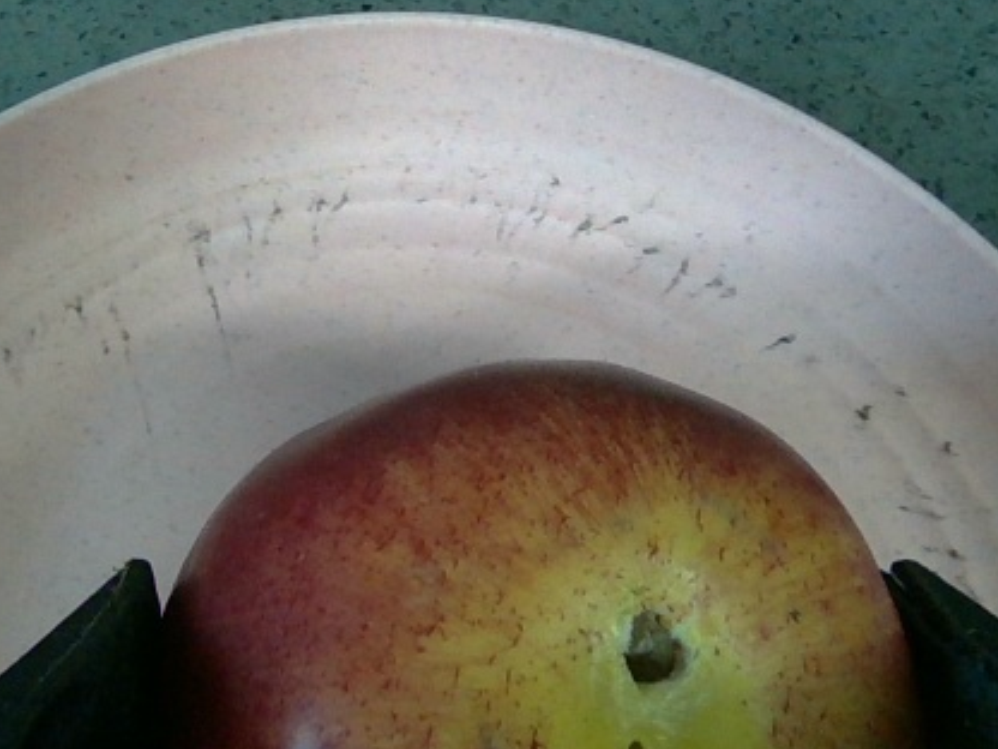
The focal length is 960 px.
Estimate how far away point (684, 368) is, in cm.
17.0
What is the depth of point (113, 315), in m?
0.160
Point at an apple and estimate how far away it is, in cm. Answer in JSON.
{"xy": [536, 673], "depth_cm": 7.5}
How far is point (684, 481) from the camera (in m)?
0.082
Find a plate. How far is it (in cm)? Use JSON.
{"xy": [3, 390], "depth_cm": 15.2}
